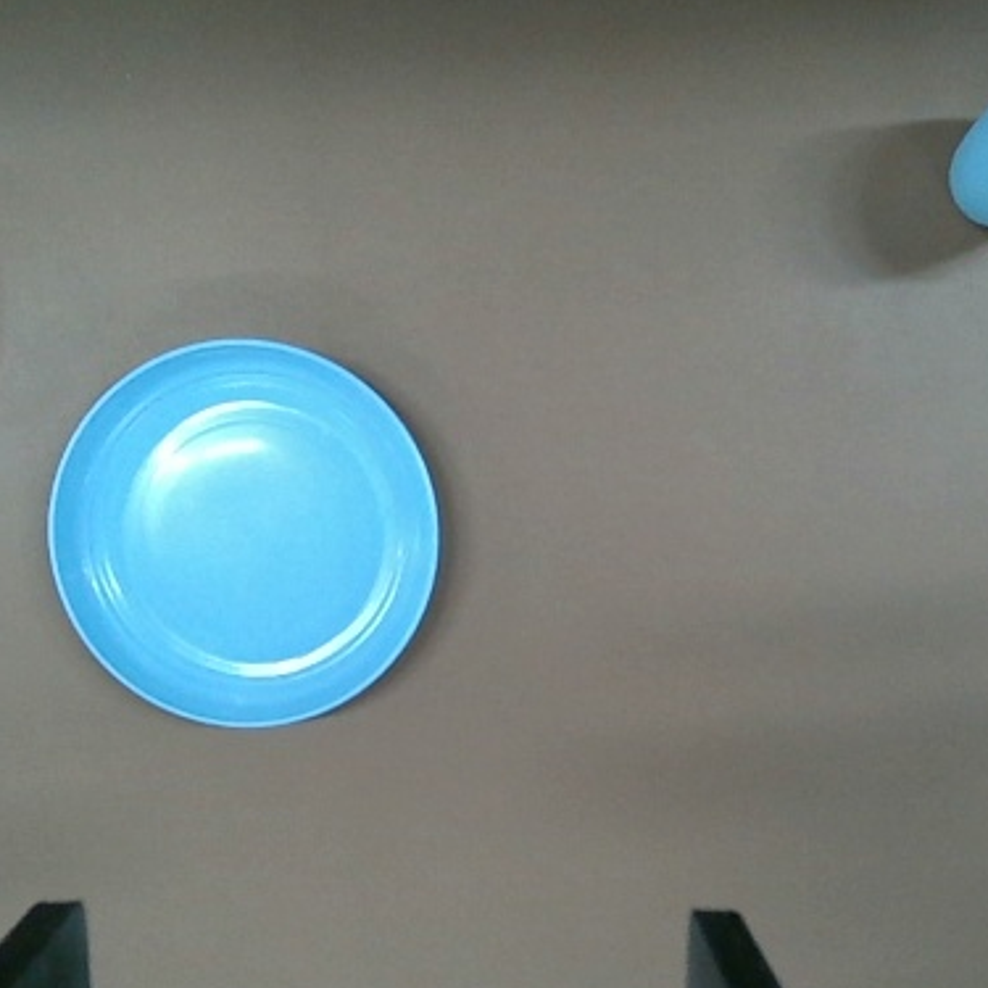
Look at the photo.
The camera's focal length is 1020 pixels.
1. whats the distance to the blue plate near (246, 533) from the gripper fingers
The fingertips are 0.398 meters from the blue plate near (246, 533).
